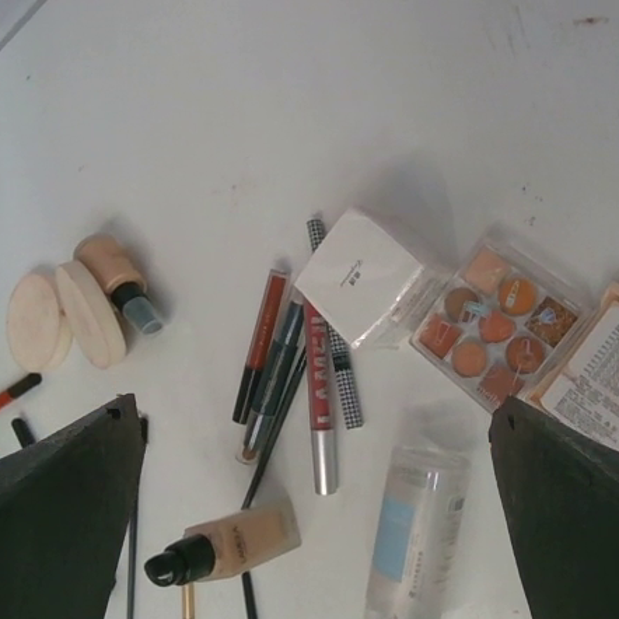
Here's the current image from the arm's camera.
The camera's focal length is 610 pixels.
### I'd like to know the width of the palette near [504, 318]. Answer in mm.
68 millimeters

### What gripper opening do I need for the foundation bottle near [228, 545] in mm?
31 millimeters

### How far is the round compact near [35, 322] away from the palette near [504, 318] in mm?
417 millimeters

### which is nearer, the round compact near [35, 322] or the foundation bottle near [228, 545]
the foundation bottle

